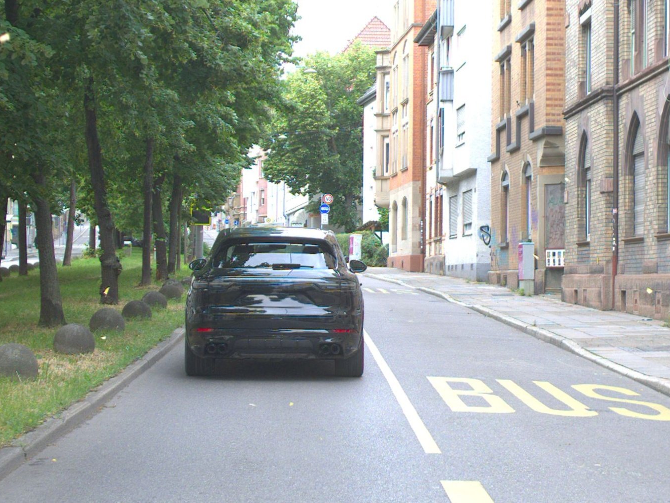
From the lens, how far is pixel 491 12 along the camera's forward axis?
57.6 meters

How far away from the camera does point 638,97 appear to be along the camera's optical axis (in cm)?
3518

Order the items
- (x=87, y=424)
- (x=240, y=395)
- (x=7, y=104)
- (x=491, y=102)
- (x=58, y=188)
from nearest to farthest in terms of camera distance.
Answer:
(x=87, y=424) → (x=240, y=395) → (x=7, y=104) → (x=58, y=188) → (x=491, y=102)

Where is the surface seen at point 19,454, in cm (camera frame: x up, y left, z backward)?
(-134, 211, -1145)

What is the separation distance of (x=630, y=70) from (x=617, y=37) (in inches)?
33.9

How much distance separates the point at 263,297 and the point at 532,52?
32.7 meters

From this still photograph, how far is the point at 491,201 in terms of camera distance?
57.8 metres

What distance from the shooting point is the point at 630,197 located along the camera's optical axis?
3574cm

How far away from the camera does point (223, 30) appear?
27824 millimetres

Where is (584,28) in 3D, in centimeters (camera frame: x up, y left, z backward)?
(528, -596, -4064)

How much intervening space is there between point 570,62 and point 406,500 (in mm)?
35022

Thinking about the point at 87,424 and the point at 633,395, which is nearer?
the point at 87,424

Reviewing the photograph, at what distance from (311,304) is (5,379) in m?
3.30

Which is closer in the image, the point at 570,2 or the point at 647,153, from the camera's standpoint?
the point at 647,153

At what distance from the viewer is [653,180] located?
34730 millimetres

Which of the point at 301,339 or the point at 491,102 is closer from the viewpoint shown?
the point at 301,339

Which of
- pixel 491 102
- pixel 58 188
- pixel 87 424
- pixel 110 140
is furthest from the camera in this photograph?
pixel 491 102

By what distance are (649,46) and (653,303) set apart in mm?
5515

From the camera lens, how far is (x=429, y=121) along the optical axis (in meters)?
77.5

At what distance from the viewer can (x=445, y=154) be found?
73583mm

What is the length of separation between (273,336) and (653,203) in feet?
60.8

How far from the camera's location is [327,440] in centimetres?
1321

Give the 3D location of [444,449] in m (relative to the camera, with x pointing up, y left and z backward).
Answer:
(-1.47, -0.81, -12.69)
